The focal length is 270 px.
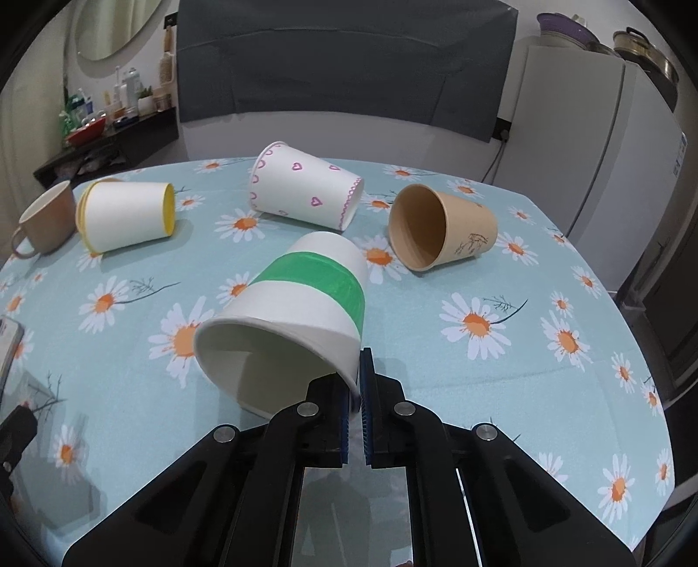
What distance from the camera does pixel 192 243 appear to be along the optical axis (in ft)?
0.705

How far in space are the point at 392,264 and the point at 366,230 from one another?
0.171ft

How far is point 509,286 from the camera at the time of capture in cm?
22.2

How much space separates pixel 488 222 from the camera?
0.684 ft

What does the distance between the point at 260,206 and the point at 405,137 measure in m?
0.788

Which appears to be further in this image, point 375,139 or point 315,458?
point 375,139

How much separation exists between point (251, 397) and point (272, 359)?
0.023 meters

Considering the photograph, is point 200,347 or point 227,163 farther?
point 227,163

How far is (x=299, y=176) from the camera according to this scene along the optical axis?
0.664 feet

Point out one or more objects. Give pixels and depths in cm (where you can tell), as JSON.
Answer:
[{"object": "green band", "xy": [313, 274]}, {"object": "daisy tablecloth", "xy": [545, 392], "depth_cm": 14.5}]

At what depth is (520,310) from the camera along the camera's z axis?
0.201m

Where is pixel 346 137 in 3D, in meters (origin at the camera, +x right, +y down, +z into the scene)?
(-0.005, -0.516, 0.802)

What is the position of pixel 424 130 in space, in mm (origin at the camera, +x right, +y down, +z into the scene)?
(265, -551, 780)

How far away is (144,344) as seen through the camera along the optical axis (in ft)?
0.457

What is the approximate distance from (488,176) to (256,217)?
38.77 inches

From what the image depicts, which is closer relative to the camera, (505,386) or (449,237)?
(505,386)

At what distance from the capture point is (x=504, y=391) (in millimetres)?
146

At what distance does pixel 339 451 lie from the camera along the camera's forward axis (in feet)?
0.204
